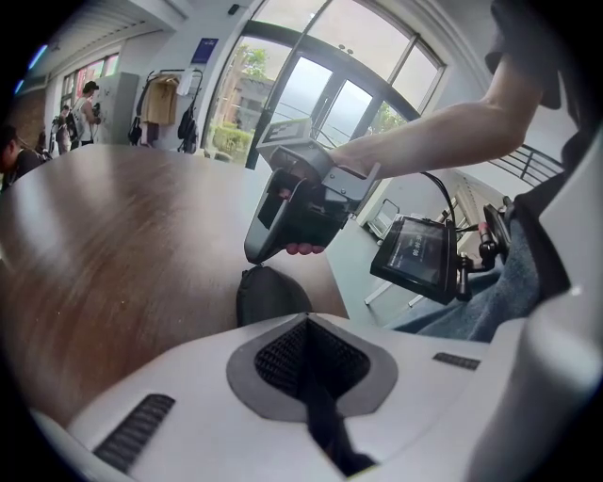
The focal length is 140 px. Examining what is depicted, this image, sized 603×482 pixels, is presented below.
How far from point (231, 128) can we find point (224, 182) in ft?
8.769

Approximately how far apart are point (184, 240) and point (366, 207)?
11.000 ft

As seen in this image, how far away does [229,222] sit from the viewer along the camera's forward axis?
0.247 metres

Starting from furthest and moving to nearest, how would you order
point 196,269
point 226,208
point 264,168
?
point 264,168, point 226,208, point 196,269

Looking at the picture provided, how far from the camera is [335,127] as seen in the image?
2.200 m

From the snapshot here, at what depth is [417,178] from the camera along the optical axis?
260.9 cm

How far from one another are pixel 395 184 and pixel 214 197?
3.409 meters

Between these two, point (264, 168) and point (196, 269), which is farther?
point (264, 168)

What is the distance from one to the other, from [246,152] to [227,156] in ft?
1.239

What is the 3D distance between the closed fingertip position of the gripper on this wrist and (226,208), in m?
0.268

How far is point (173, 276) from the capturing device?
0.432ft

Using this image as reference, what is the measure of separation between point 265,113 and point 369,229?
307.1 cm

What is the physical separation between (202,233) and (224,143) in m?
2.917

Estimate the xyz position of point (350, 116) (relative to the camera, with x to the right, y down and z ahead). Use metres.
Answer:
(0.849, -2.370, 2.086)

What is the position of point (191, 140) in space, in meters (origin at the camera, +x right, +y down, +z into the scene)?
(-1.647, -1.491, 1.492)

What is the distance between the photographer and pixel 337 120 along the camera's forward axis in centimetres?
211.5

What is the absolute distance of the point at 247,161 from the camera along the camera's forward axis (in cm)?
233.1

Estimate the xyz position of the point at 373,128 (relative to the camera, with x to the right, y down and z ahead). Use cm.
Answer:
(137.7, -228.6, 223.8)

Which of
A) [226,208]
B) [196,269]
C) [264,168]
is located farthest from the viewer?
[264,168]

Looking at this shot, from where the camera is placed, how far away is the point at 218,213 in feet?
0.823

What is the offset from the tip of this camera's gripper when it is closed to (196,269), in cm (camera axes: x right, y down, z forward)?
(-14.5, -1.9, 4.4)

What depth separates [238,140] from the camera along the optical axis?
211.5cm

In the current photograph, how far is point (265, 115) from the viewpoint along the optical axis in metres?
1.921
